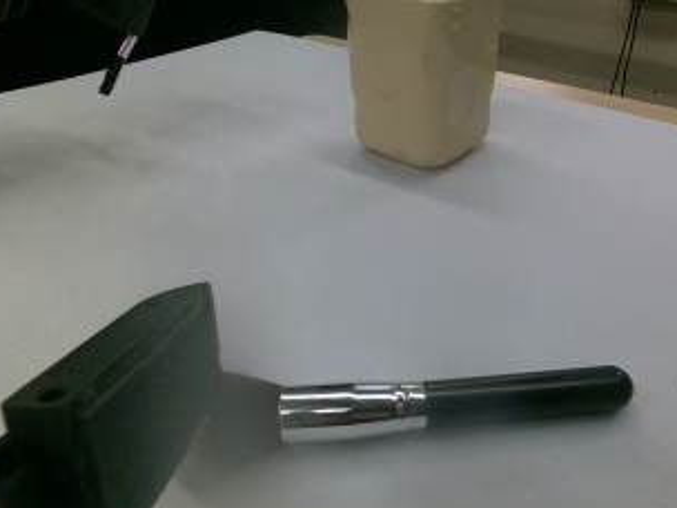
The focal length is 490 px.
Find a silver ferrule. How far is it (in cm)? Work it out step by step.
Position in the image: (328, 413)
Edges: (279, 416), (423, 407)
Span in the image = sqrt((423 - 279)^2 + (416 - 407)^2) = 144 px
Real span: about 5.0 cm
Depth = focal length * real span / span in the image = 490 * 5.0 / 144 = 17.0 cm
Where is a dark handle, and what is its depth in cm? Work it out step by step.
Position in the image: (584, 391)
Edges: (428, 405), (632, 387)
Span in the image = sqrt((632 - 428)^2 + (405 - 387)^2) = 205 px
Real span: about 7.6 cm
Depth = focal length * real span / span in the image = 490 * 7.6 / 205 = 18.2 cm
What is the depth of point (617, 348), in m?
0.210
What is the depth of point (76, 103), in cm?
45.1
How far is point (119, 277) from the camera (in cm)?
25.1
